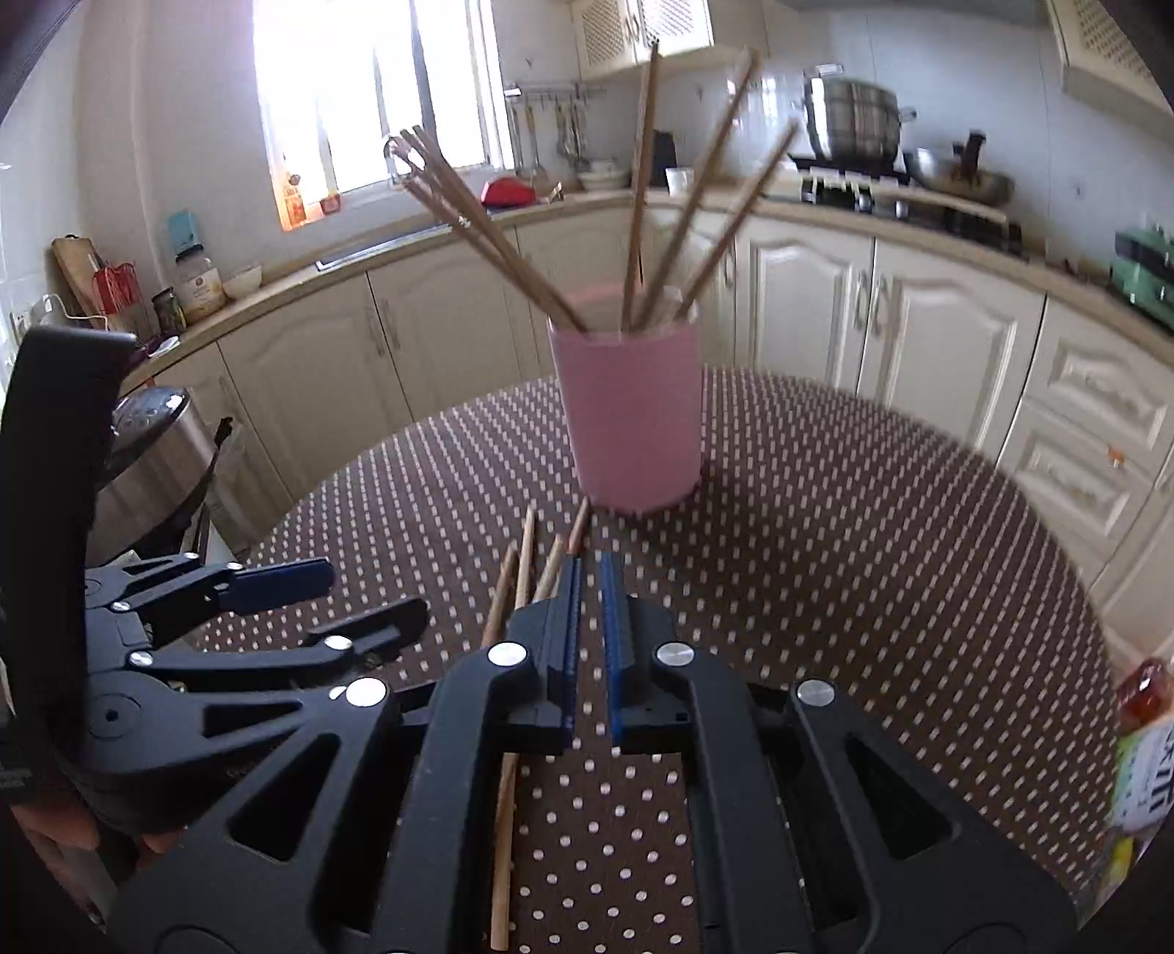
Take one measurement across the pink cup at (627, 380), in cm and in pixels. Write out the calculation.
Actual size ≈ 13.7 cm
Edges: (619, 289), (641, 514)
Size in the image = √((641 - 619)² + (514 - 289)²) = 226 px
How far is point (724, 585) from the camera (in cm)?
21.5
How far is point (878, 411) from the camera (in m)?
0.314
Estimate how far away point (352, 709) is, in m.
0.060
